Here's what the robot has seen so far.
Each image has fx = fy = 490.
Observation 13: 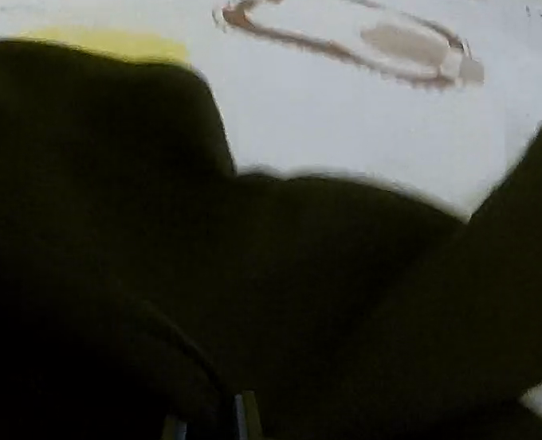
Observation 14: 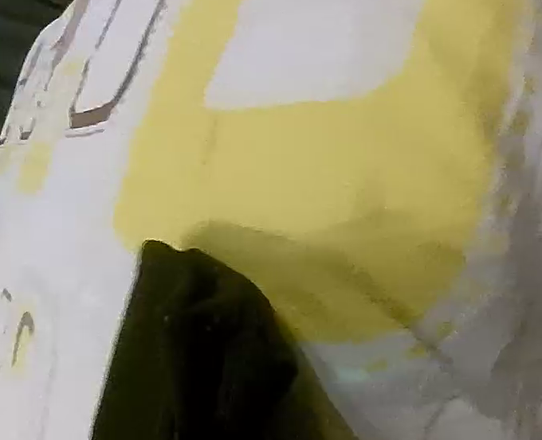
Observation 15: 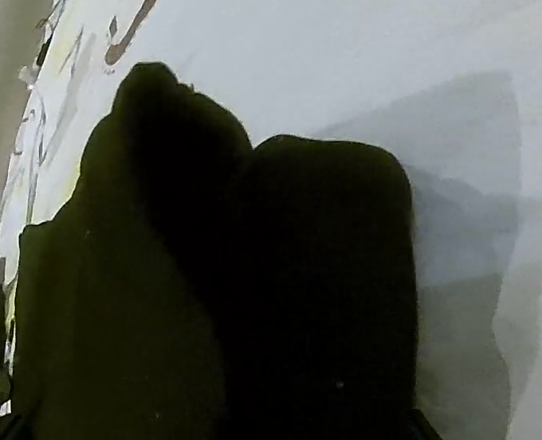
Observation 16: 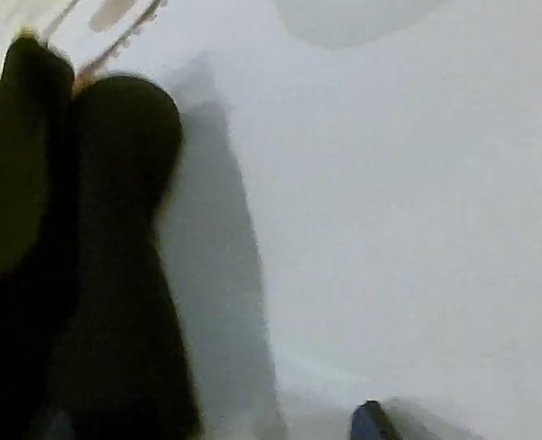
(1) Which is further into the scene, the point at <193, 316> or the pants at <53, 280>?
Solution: The more distant is the point at <193, 316>.
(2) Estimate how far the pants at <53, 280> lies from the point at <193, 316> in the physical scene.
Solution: Around 5.0 cm.
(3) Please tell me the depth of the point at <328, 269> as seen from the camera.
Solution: Its depth is about 14.1 cm.
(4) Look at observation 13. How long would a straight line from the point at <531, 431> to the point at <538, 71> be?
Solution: I get 52.7 cm.
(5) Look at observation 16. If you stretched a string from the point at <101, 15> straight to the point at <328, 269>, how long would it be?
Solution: approx 36.2 cm
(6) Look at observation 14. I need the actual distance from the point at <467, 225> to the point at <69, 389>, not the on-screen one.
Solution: Straight line: 25.1 cm.
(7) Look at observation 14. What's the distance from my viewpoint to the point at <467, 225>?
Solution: Depth: 10.4 cm.
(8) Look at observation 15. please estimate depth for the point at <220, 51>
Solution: Close to 25.0 cm.
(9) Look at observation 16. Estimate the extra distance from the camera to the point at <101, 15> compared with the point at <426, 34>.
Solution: It's 24.0 cm farther away.
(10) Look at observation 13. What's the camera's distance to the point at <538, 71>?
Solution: It's about 55.1 cm away.
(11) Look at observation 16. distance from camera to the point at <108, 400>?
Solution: It's 12.9 cm away.
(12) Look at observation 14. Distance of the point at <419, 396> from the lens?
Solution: Close to 10.0 cm.
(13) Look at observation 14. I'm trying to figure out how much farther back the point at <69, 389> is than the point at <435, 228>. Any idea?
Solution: 15.4 cm farther.
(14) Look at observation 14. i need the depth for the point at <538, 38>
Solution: Maybe 10.0 cm.
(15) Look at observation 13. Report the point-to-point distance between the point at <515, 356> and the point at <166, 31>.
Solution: Best guess: 37.7 cm.
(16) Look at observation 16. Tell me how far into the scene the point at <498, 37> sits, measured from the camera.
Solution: 13.5 cm or so.
